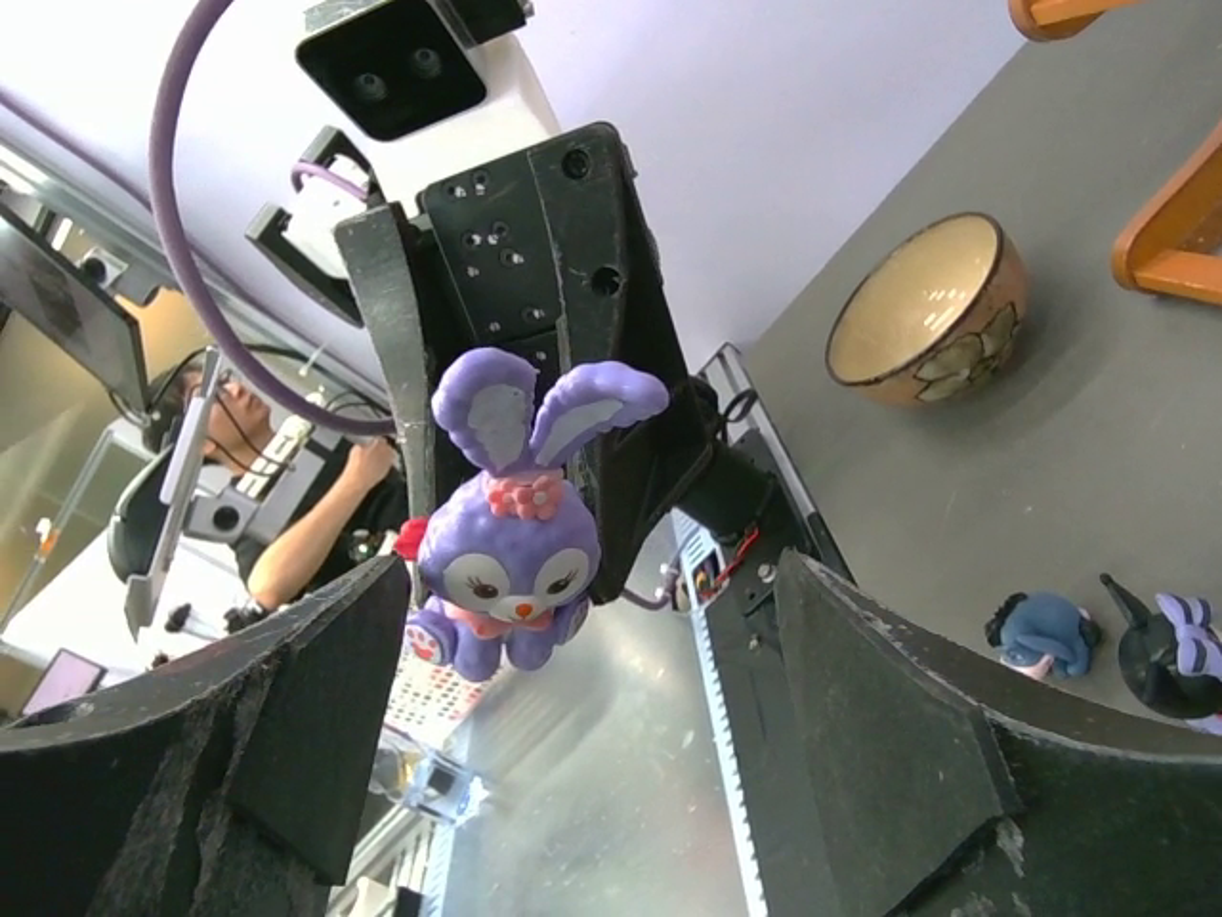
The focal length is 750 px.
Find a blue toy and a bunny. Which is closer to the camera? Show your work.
Blue toy: at (1041, 631), depth ≈ 30.7 cm
Bunny: at (506, 554), depth ≈ 13.8 cm
Compare the depths: 13.8 < 30.7
Closer to the camera: bunny
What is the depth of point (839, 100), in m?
0.722
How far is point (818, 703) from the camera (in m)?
0.118
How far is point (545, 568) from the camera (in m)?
0.141
